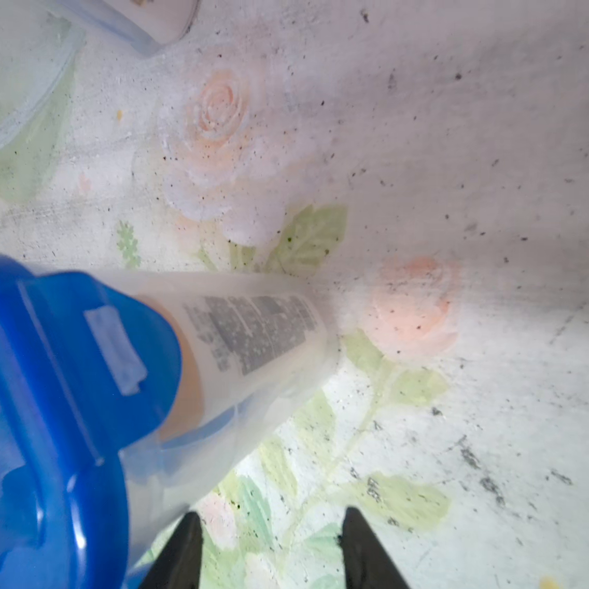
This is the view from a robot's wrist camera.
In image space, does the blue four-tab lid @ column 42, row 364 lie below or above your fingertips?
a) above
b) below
a
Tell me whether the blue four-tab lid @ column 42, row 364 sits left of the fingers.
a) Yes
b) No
a
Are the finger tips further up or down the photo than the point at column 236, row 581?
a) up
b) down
a
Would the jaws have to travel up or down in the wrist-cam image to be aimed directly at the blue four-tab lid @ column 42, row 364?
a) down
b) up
b
